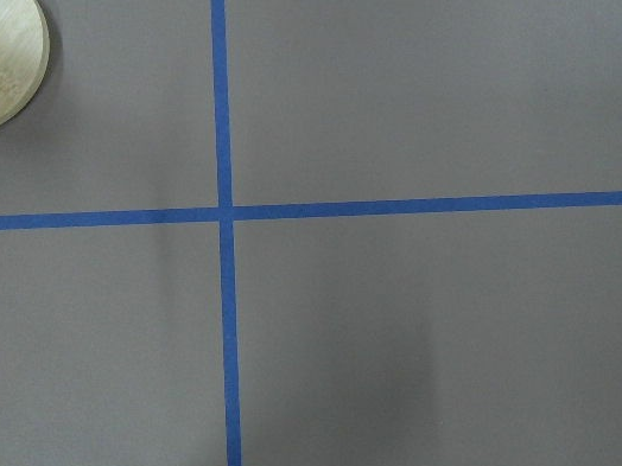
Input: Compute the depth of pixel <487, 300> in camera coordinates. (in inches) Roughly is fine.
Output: 15 inches.
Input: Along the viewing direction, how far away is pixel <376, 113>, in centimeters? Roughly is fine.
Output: 40 centimeters.
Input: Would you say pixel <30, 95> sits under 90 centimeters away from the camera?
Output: Yes.
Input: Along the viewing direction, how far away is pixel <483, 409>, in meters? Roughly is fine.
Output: 0.39 meters.
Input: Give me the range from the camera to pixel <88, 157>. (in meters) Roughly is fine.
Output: 0.40 meters.
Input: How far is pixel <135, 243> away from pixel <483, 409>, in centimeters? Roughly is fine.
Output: 27 centimeters.
